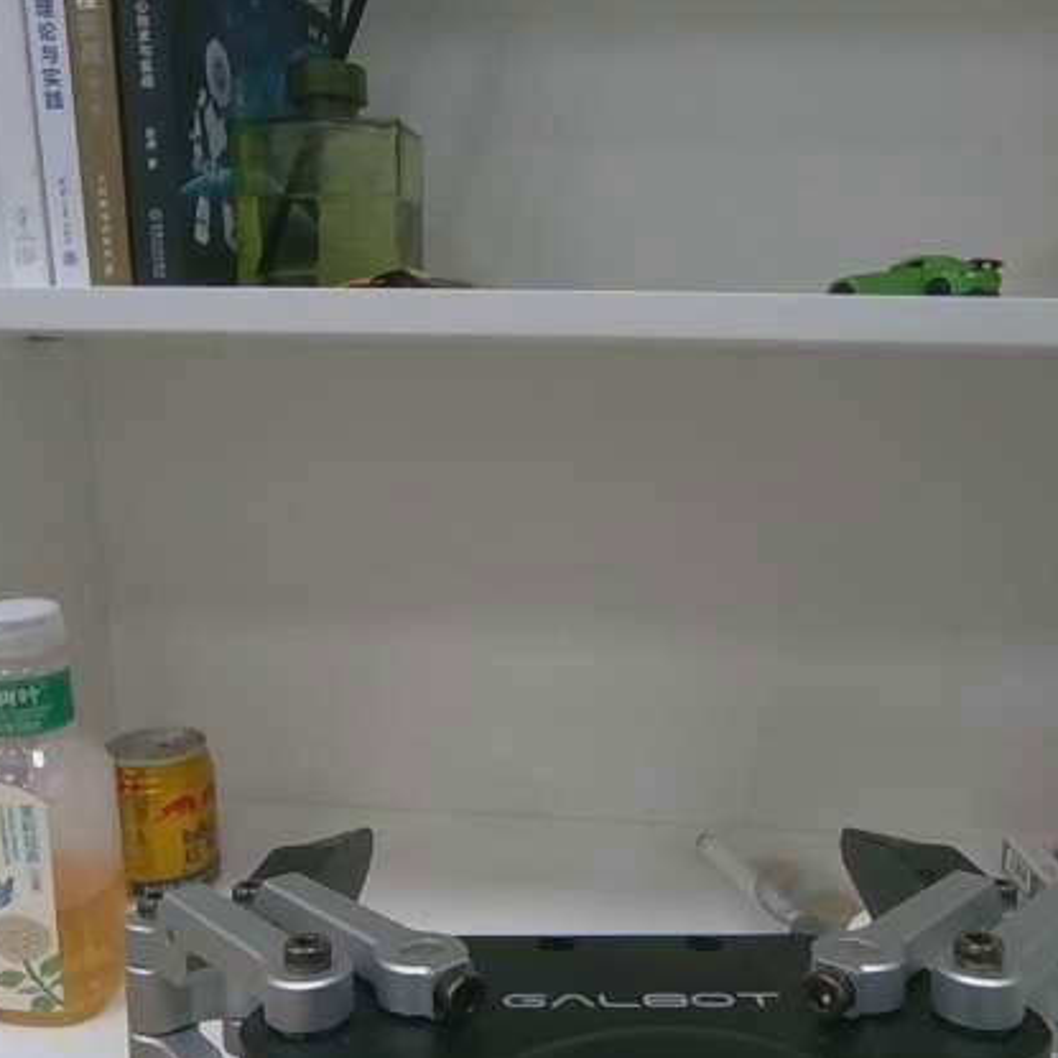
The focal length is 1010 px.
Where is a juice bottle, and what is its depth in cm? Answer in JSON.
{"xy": [36, 819], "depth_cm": 45.8}
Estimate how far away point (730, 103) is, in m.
0.599
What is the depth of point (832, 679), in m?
0.680
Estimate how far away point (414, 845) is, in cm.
67.9
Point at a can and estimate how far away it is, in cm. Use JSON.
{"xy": [166, 804], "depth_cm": 58.6}
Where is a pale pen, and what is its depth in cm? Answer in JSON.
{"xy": [745, 875], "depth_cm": 62.0}
